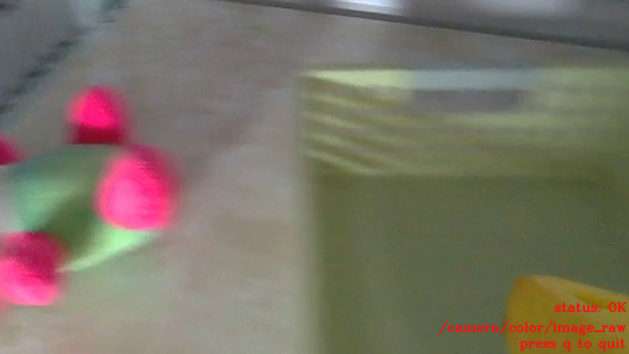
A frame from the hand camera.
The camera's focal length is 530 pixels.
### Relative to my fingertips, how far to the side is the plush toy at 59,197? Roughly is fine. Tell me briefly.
Probably 0.09 m left.

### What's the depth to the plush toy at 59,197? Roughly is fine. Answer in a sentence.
It's 0.27 m away.

